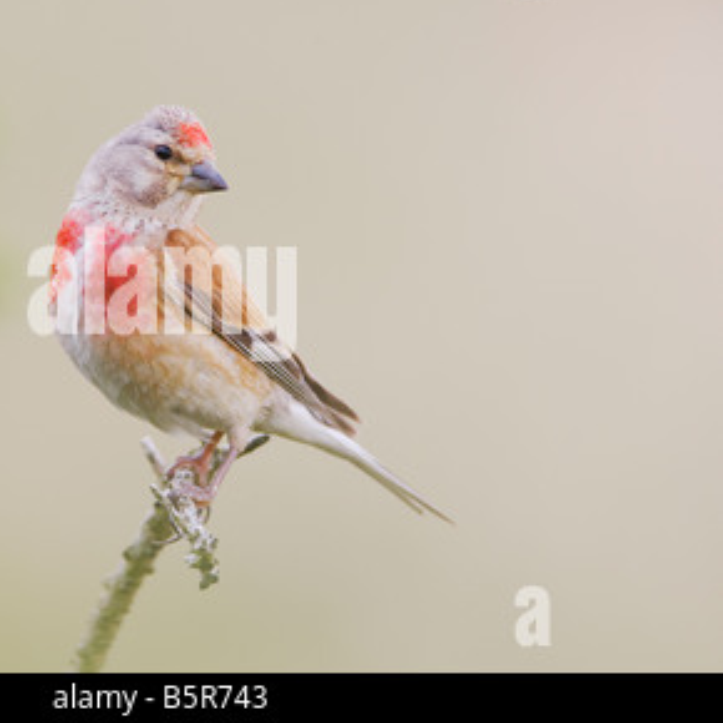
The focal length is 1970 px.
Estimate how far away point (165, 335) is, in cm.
50.3
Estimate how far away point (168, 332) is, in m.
0.504
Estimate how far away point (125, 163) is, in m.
0.487
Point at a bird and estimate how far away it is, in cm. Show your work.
Pixel: (185, 310)
Endpoints: (86, 165), (445, 519)
Size in the image = √((445 - 86)² + (519 - 165)²) = 504 px
True size ≈ 12.7 cm
Depth = focal length · true size / size in the image = 1970 · 12.7 / 504 = 49.6 cm
